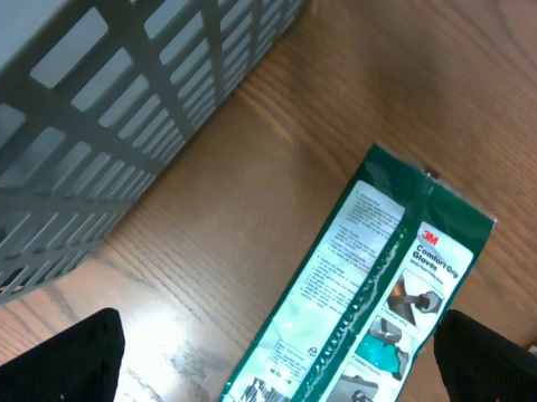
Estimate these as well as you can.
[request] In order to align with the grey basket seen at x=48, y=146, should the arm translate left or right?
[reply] The answer is left.
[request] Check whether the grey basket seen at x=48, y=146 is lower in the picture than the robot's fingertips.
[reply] No.
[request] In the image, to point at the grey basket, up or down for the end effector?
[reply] Looks like up.
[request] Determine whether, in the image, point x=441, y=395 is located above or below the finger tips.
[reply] In the image, point x=441, y=395 is below the finger tips.
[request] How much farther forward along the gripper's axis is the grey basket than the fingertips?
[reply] That'd be 2.0 in.
